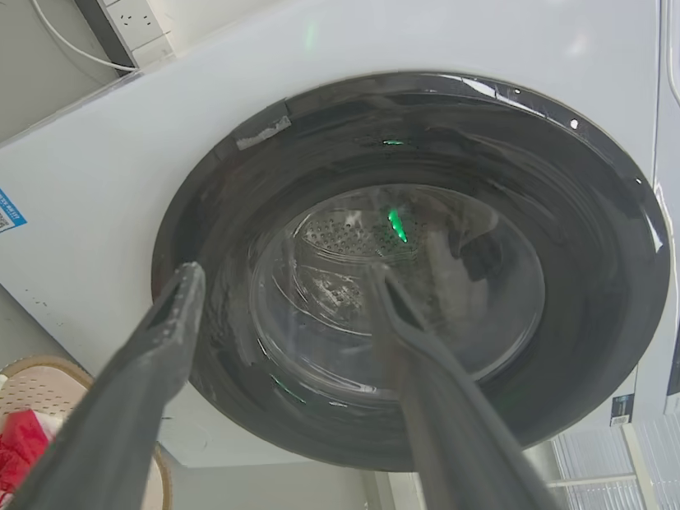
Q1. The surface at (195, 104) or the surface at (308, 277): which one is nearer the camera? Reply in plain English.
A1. When the surface at (195, 104) and the surface at (308, 277) are compared by distance to the camera, the closer is the surface at (195, 104).

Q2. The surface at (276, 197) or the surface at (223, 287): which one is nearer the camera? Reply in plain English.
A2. When the surface at (276, 197) and the surface at (223, 287) are compared by distance to the camera, the closer is the surface at (276, 197).

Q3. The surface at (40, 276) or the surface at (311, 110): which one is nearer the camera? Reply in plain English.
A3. When the surface at (40, 276) and the surface at (311, 110) are compared by distance to the camera, the closer is the surface at (311, 110).

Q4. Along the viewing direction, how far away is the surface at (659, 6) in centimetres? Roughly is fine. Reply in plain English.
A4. By my estimate, the surface at (659, 6) is 30 cm from the camera.

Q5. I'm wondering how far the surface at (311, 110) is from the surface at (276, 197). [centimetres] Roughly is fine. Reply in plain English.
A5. In the real scene, the surface at (276, 197) and the surface at (311, 110) are separated by 9 cm, point to point.

